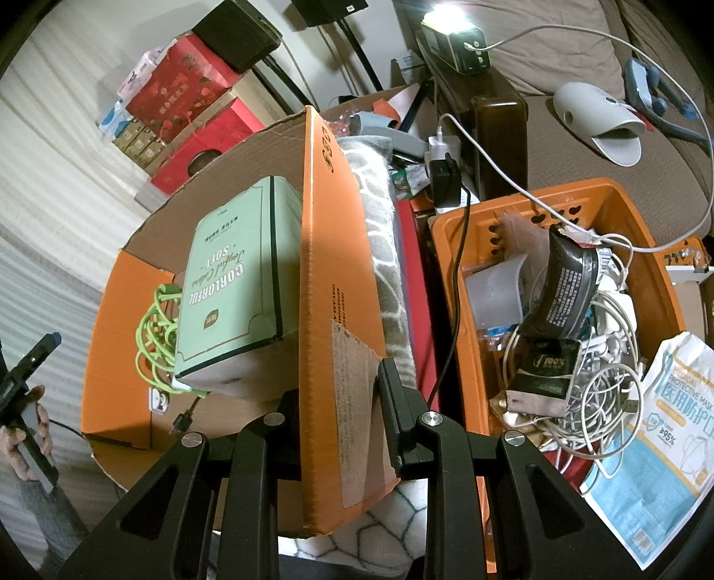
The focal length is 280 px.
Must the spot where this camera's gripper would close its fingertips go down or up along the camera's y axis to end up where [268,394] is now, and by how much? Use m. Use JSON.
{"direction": "down", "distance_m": 0.025}

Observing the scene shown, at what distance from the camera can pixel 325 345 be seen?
0.284 feet

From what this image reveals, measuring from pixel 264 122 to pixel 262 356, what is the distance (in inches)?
28.67

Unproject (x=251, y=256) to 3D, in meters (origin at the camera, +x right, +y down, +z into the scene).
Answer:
(-0.051, -0.021, 0.133)

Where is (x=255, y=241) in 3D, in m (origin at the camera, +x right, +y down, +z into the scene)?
(-0.050, -0.030, 0.138)

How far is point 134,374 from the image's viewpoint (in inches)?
9.31

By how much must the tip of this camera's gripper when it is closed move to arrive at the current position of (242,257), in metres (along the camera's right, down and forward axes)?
(-0.057, -0.057, 0.005)

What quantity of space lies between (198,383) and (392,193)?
26.0 cm

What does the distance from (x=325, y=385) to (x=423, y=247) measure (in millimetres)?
296

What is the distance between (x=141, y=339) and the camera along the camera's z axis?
0.23 meters

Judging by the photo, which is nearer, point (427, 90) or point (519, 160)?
point (519, 160)

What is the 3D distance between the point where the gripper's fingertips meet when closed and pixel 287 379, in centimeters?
4.0

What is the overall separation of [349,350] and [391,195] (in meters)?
0.22

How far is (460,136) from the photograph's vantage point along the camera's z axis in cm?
35.2

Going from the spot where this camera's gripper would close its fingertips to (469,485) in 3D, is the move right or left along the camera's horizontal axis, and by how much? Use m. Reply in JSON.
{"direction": "right", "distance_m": 0.027}

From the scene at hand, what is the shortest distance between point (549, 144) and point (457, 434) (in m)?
0.60

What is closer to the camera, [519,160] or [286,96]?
[519,160]

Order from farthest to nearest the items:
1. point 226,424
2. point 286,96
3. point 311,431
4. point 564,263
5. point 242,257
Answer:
point 286,96, point 226,424, point 564,263, point 242,257, point 311,431

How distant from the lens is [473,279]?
238mm

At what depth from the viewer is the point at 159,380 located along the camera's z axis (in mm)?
223

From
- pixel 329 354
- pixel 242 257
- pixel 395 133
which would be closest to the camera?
pixel 329 354

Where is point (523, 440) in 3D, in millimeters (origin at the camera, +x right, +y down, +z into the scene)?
(51, 42, 61)

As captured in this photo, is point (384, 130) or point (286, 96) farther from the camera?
point (286, 96)

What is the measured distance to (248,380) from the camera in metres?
0.14

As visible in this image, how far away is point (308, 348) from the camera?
0.255ft

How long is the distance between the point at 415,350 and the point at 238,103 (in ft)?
2.11

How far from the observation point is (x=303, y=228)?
0.10 meters
